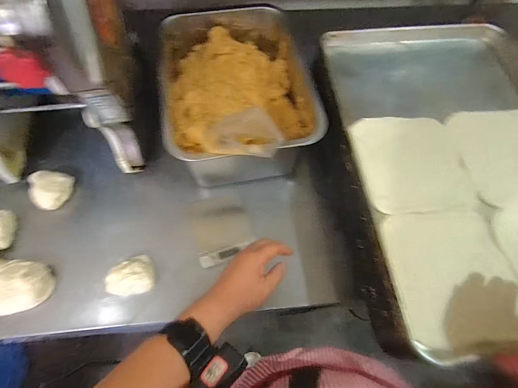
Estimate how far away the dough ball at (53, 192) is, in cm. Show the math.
Edges: (28, 190), (73, 190)
Physical span ~ 8.8 cm
Span in pixels = 73 - 28 = 45 px
Focal length ~ 290 px
Distance from the camera = focal length * physical span / span in pixels = 290 * 8.8 / 45 = 56.7 cm
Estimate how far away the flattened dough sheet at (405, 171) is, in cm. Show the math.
Edges: (348, 129), (478, 207)
Physical span ~ 25.6 cm
Span in pixels = sqrt((478 - 348)**2 + (207 - 129)**2) = 152 px
Distance from the camera = focal length * physical span / span in pixels = 290 * 25.6 / 152 = 48.8 cm
